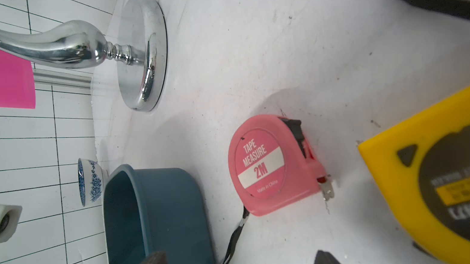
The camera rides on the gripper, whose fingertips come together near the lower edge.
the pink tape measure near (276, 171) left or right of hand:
right
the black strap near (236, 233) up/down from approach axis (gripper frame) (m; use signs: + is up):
-0.05
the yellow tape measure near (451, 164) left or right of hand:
right
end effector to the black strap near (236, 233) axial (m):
0.06
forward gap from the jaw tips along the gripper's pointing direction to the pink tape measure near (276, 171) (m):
0.04
